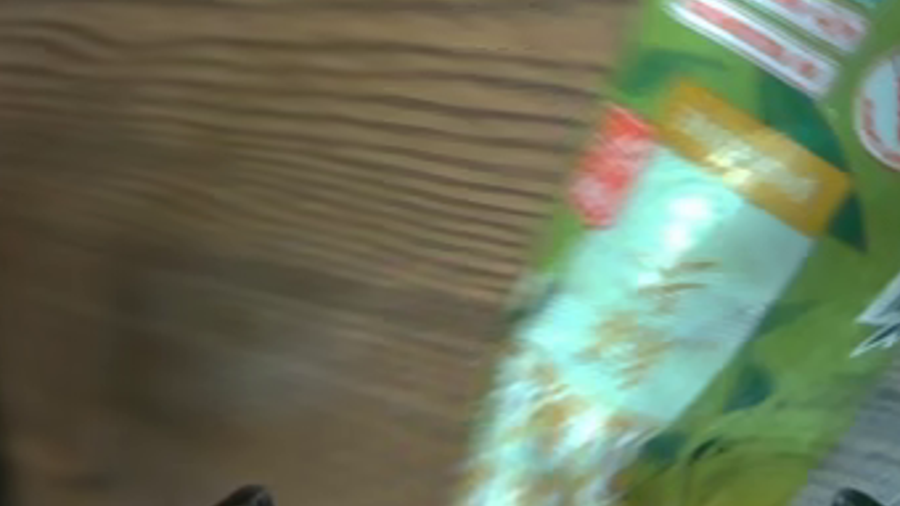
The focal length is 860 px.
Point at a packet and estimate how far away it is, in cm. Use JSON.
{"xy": [851, 88], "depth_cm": 10.0}
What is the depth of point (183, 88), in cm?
23.5
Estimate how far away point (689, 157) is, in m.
0.108
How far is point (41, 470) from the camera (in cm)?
33.0
